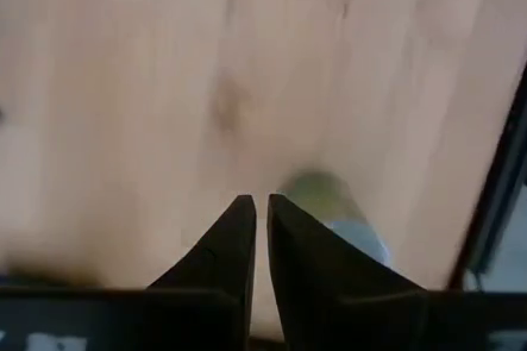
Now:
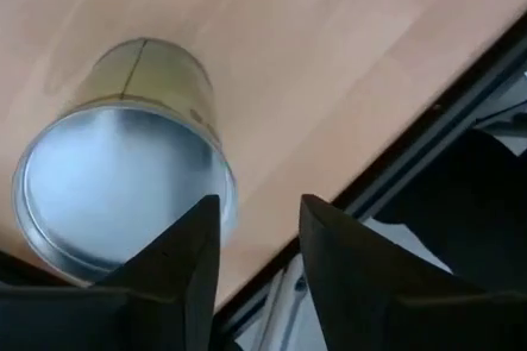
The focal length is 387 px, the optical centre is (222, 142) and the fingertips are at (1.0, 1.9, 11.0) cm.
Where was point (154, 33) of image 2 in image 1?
[302, 165]
